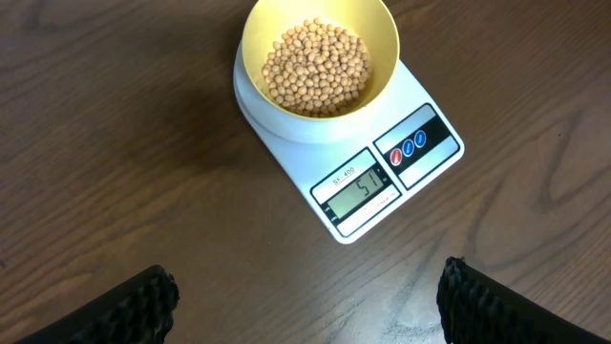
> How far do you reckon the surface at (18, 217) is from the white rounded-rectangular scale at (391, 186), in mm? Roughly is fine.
I get 355 mm.
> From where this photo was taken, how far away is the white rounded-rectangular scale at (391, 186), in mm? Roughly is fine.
It's roughly 284 mm from the lens.
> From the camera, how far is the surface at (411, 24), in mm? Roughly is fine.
328 mm from the camera.
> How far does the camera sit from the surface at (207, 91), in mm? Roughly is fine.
I'd say 315 mm.
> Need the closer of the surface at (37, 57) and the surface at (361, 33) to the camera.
The surface at (361, 33).
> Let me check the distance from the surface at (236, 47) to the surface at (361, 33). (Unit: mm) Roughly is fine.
The distance is about 131 mm.
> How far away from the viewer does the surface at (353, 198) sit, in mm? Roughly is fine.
Depth: 281 mm.
